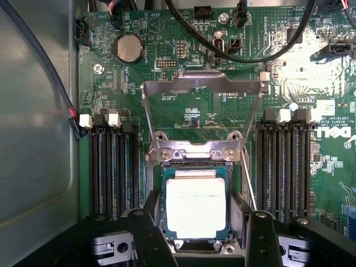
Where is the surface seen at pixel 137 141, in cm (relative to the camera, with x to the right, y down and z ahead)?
(-3.0, 0.5, 16.5)

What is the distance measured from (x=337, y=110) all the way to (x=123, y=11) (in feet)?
0.578

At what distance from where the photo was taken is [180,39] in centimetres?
16.4

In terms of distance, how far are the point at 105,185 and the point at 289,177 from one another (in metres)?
0.136

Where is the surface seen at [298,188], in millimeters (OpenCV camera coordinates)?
(88, 38, 158)

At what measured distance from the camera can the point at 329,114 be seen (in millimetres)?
159

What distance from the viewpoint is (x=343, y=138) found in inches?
6.26

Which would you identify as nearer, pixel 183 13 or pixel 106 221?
pixel 106 221

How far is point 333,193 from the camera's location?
16.0 centimetres

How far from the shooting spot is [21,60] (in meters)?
0.114

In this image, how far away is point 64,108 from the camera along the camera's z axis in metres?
0.154

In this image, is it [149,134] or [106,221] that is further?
[149,134]

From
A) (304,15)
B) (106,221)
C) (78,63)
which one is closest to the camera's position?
(106,221)

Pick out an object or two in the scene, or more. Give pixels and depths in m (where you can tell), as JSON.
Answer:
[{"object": "cpu", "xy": [196, 207], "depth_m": 0.152}, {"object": "green circuit board", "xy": [183, 94]}]

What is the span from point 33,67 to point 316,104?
18.8 centimetres

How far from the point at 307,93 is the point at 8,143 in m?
0.189

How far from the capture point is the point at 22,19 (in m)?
0.115

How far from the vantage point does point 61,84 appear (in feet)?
0.475
